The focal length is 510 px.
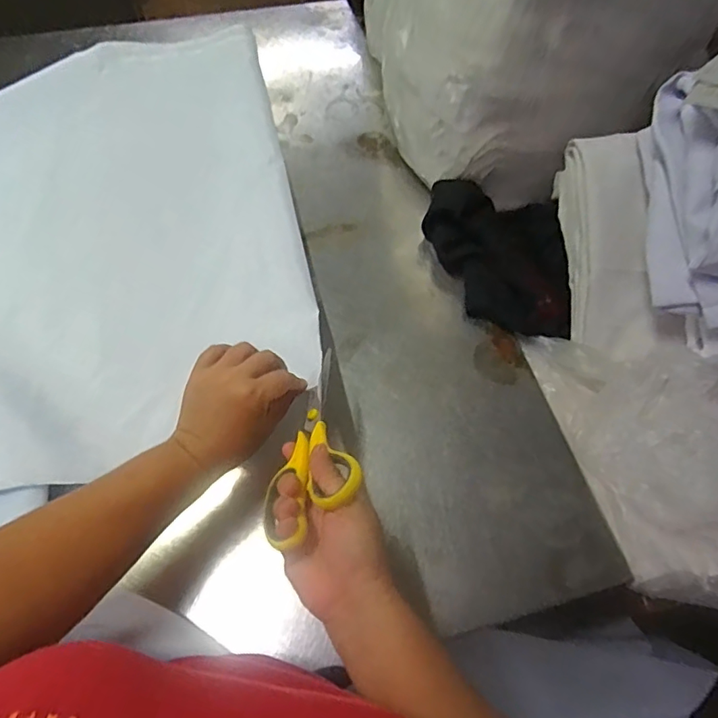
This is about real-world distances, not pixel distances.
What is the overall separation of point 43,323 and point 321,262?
32.9cm

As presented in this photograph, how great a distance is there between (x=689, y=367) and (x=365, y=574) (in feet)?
1.297

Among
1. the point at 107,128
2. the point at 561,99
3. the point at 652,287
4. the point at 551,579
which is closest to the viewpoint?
the point at 551,579

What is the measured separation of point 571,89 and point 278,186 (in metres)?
0.372

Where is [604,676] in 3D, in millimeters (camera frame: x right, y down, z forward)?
(450, 580, 941)

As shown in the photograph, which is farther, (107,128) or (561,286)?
(107,128)

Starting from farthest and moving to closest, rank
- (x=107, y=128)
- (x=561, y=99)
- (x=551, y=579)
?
(x=107, y=128), (x=561, y=99), (x=551, y=579)

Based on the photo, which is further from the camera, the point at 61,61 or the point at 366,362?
the point at 61,61

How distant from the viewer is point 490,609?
0.464 metres

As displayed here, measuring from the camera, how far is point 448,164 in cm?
65.9

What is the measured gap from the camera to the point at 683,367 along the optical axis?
516mm

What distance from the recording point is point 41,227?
0.644m

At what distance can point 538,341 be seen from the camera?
24.28 inches

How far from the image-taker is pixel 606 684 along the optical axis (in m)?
0.935

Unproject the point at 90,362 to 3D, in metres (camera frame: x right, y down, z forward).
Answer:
(-0.296, 0.003, 0.568)

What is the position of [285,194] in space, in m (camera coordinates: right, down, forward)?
(-0.098, -0.217, 0.681)

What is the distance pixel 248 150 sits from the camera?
2.367ft

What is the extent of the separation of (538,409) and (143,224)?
538 millimetres

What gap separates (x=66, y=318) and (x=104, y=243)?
116mm

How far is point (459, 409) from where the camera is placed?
0.559m

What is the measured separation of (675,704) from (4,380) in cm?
122.5

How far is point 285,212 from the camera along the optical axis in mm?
662

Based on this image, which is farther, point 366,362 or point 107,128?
point 107,128
